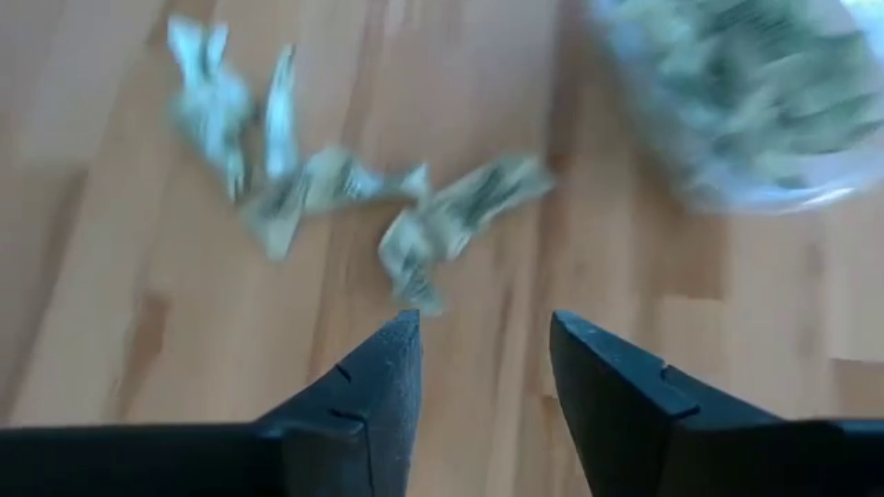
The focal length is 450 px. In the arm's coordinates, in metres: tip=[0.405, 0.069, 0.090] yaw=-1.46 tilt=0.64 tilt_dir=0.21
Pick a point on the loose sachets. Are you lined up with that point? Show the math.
Loose sachets: at (412, 251)
Spot straight below the gripper: (484, 350)
Offset right in the picture ≈ -0.031 m
Offset up in the picture ≈ 0.041 m
Picture right, in the arm's axes = (cos(yaw), sin(yaw)) = (cos(-1.46), sin(-1.46)) = (0.111, -0.994)
Picture up, in the arm's axes = (-sin(yaw), cos(yaw)) = (0.994, 0.111)
Move = offset right × picture right + offset up × picture up = -0.031 × (0.111, -0.994) + 0.041 × (0.994, 0.111) = (0.037, 0.035) m
Target = tip + move = (0.405, 0.069) + (0.037, 0.035) = (0.442, 0.104) m
Length of the move = √(0.037² + 0.035²) = 0.051 m
Lined up (within 0.02 m)? 0.051 ≥ 0.02, so no
